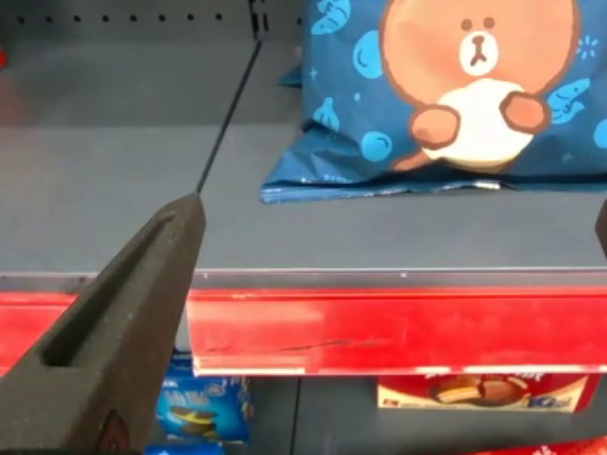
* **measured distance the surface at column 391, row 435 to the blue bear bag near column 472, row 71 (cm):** 45.9
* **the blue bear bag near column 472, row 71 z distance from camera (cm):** 25.3
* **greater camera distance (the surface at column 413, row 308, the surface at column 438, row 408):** surface at column 438, row 408
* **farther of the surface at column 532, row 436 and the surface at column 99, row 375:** surface at column 532, row 436
